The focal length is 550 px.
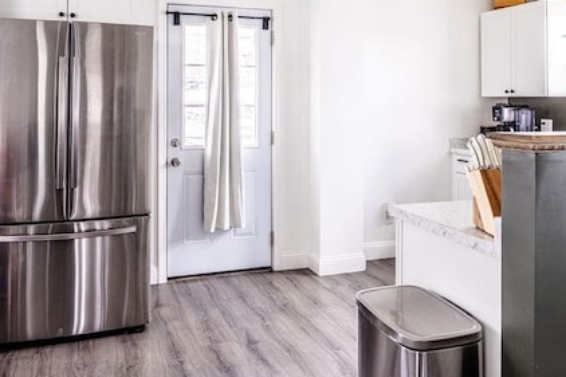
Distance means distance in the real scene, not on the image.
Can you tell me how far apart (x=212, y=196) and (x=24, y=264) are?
157cm

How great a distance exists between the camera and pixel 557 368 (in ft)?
5.07

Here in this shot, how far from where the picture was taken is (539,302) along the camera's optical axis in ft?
4.93

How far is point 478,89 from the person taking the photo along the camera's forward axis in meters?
5.41

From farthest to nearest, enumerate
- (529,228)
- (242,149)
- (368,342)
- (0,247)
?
(242,149) → (0,247) → (368,342) → (529,228)

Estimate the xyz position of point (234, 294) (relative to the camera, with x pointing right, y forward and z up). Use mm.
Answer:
(-360, 4117, -780)

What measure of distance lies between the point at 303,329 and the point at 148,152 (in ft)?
4.78

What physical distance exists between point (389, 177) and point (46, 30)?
10.4 ft

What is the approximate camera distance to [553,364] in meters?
1.54

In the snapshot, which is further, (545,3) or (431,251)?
(545,3)

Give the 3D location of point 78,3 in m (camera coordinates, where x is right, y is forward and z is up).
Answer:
(-1.35, 3.62, 1.23)

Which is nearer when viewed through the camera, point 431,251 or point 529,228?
point 529,228

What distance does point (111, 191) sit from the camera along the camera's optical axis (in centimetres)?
333

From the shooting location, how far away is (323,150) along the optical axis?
14.8 ft

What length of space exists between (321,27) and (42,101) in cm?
226

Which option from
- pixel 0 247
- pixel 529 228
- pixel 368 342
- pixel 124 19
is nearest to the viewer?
pixel 529 228

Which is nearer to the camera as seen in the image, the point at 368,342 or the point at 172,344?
the point at 368,342

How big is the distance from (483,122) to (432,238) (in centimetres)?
385

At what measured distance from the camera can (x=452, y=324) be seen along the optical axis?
5.51 feet

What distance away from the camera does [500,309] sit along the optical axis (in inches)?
64.5

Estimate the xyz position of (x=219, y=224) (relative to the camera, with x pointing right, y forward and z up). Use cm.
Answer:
(-51, 445, -29)

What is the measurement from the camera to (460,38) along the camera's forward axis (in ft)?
17.4

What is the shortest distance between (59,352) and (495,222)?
257 cm
